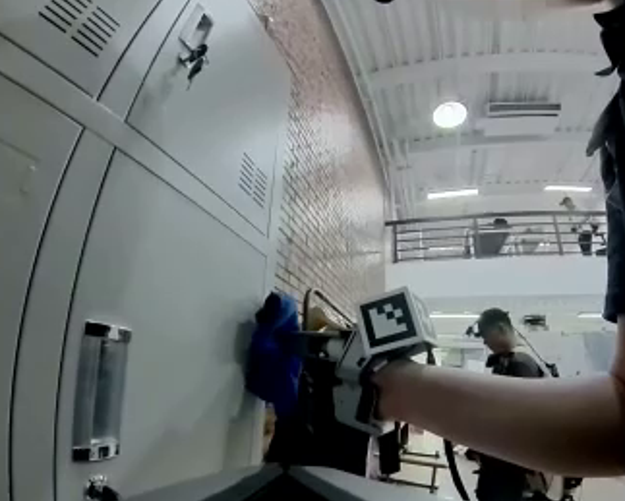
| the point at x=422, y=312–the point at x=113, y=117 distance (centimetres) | 36 |
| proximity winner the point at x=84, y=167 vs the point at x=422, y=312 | point at x=84, y=167 |
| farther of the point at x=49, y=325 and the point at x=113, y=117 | point at x=113, y=117 |
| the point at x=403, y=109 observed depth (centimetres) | 474 |
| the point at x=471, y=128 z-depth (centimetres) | 485 |
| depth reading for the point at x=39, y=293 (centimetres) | 14 |
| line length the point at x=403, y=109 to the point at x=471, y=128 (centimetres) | 124 |
